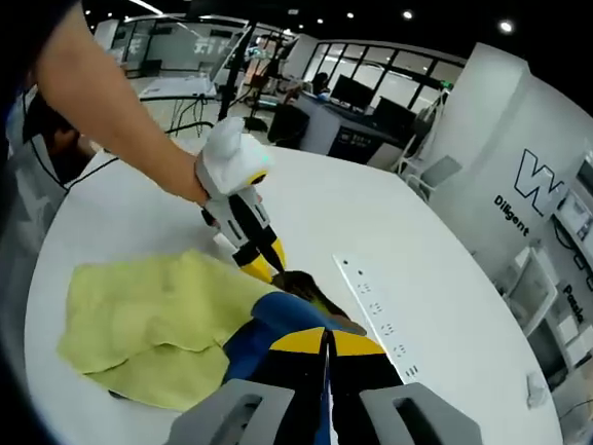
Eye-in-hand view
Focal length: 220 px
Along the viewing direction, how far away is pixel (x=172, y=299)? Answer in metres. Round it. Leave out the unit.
0.21
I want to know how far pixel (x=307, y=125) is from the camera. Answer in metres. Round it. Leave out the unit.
2.39
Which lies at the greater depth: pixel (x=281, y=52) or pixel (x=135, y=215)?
pixel (x=281, y=52)
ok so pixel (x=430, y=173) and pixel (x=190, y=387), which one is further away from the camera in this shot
pixel (x=430, y=173)
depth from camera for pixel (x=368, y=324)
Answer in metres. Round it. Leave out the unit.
0.29
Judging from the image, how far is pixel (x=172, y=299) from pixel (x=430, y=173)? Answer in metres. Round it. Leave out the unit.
2.27
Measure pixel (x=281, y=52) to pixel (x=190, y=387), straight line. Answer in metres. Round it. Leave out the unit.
3.32
